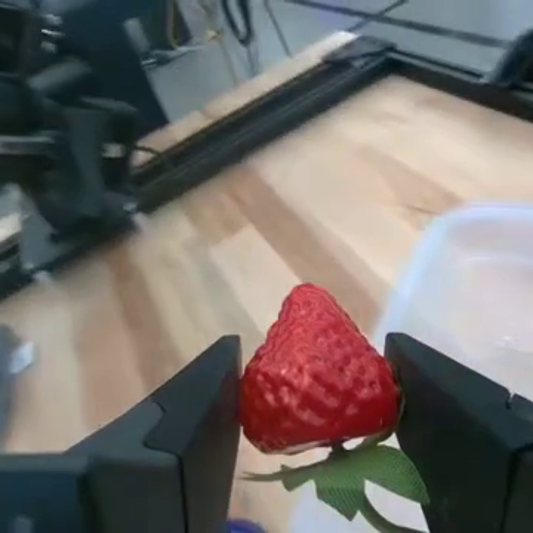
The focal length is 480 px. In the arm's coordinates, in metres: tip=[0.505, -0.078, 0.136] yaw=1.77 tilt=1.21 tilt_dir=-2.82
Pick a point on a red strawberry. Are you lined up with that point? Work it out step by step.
Red strawberry: pixel (314, 369)
Spot straight below the gripper: (315, 351)
Gap right in the picture ≈ 0.002 m
Gap up in the picture ≈ -0.013 m
Picture right, in the arm's axes = (cos(yaw), sin(yaw)) = (cos(1.77), sin(1.77)) = (-0.198, 0.980)
Picture up, in the arm's axes = (-sin(yaw), cos(yaw)) = (-0.980, -0.198)
Move = gap right * picture right + gap up * picture up = 0.002 * (-0.198, 0.980) + (-0.013) * (-0.980, -0.198) = (0.012, 0.005) m
Target = tip + move = (0.505, -0.078) + (0.012, 0.005) = (0.517, -0.073) m
Length of the move = sqrt(0.012^2 + 0.005^2) = 0.013 m
Lined up (within 0.02 m)? 0.013 < 0.02, so yes
